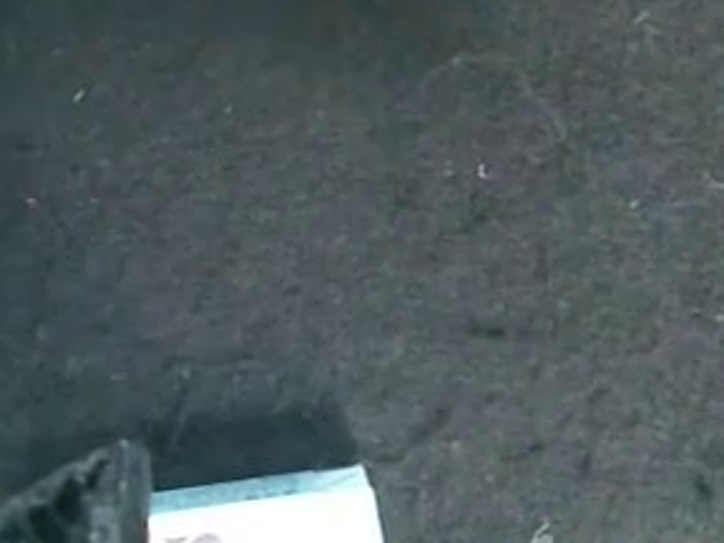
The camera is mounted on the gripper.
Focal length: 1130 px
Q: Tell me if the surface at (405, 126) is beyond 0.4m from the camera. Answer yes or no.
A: no
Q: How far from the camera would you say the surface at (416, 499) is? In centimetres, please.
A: ~20.0cm
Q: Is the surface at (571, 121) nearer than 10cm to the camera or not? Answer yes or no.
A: no
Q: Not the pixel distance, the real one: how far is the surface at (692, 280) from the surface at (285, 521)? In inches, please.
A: ~3.2in
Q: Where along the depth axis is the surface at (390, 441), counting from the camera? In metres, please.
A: ~0.199m
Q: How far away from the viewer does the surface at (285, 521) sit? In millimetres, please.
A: ~186mm
